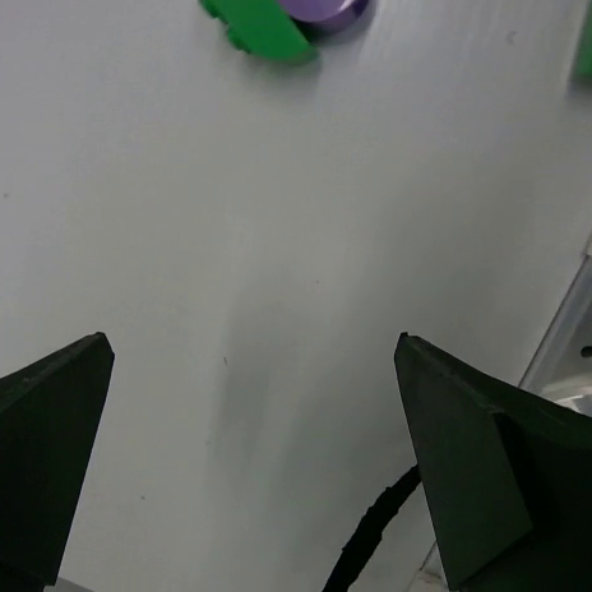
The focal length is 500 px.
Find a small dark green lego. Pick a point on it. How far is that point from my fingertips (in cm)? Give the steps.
Where the fingertips would meet: pixel (251, 348), depth ≈ 14.9 cm
Small dark green lego: pixel (262, 29), depth ≈ 18.8 cm
Ahead = object depth - fingertip depth = 18.8 - 14.9 = 3.9 cm
Right of the fingertips ≈ 0.2 cm
Down from the fingertips ≈ -11.6 cm
Distance = √(ahead² + right² + down²) = √(3.9² + 0.2² + (-11.6)²) = 12.2 cm
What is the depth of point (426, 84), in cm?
20.8
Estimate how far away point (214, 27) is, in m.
0.22
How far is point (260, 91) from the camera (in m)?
0.23
